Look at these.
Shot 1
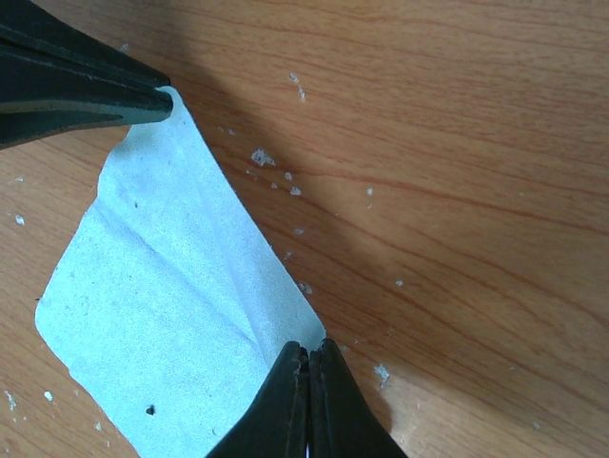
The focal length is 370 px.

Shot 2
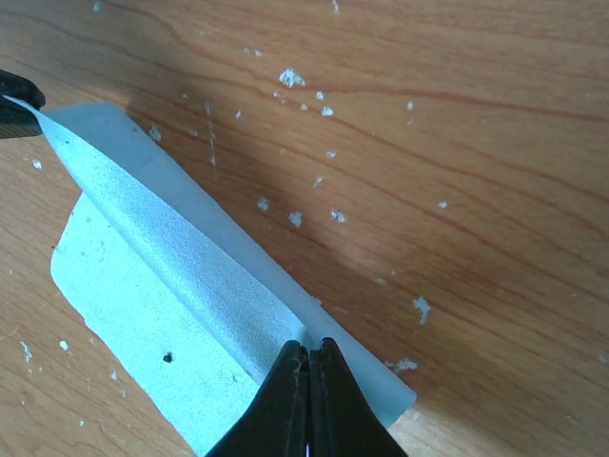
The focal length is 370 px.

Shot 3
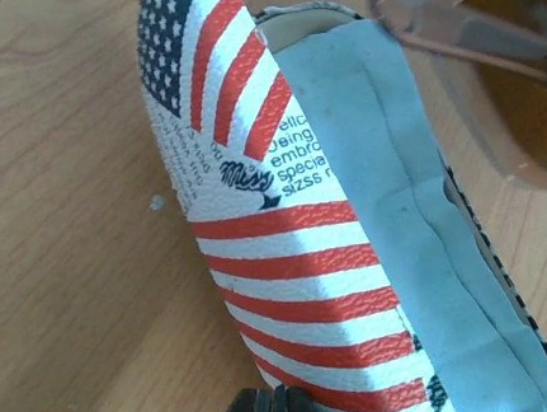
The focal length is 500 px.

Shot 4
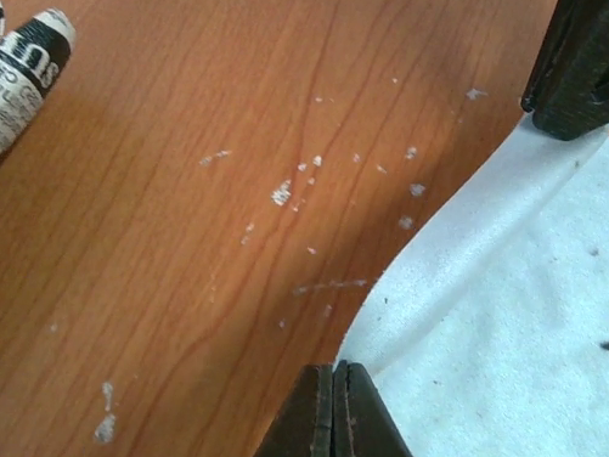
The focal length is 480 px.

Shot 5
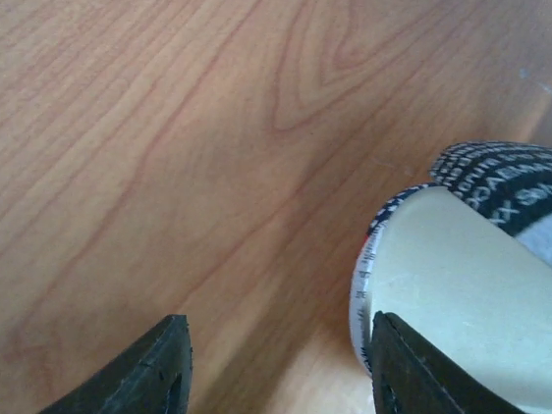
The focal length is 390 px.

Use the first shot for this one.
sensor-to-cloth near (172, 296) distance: 14 cm
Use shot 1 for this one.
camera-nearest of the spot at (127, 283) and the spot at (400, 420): the spot at (400, 420)
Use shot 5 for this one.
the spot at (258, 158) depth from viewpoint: 12 cm
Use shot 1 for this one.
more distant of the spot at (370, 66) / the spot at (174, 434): the spot at (174, 434)
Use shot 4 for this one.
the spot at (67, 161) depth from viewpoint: 16 cm
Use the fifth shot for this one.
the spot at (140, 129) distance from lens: 11 cm
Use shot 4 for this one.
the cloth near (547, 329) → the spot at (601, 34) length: 8 cm
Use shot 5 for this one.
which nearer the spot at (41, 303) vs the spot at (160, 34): the spot at (41, 303)
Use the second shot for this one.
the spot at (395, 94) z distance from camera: 10 cm
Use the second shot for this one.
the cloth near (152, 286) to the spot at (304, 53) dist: 10 cm
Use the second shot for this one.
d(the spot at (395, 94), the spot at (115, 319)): 13 cm
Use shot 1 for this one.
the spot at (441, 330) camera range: 11 cm
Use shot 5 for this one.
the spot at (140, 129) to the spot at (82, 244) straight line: 3 cm
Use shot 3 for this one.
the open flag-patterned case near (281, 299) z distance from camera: 9 cm
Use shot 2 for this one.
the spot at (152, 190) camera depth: 11 cm
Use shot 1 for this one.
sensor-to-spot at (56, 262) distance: 16 cm
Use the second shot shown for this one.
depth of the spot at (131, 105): 14 cm
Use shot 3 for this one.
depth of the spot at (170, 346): 13 cm
